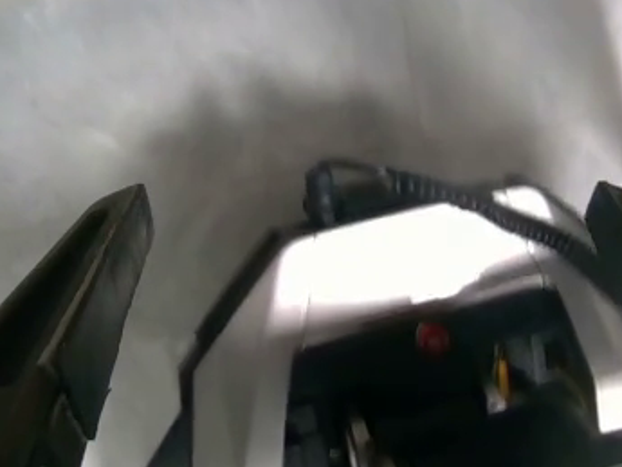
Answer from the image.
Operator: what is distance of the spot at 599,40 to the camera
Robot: Roughly 722 millimeters from the viewpoint.
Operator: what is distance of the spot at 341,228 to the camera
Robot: Roughly 485 millimeters from the viewpoint.
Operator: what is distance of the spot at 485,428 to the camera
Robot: Roughly 503 millimeters from the viewpoint.
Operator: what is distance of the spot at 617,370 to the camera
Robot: Roughly 568 millimeters from the viewpoint.
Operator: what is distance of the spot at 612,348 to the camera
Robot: Roughly 561 millimeters from the viewpoint.
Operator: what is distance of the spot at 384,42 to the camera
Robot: Roughly 667 millimeters from the viewpoint.
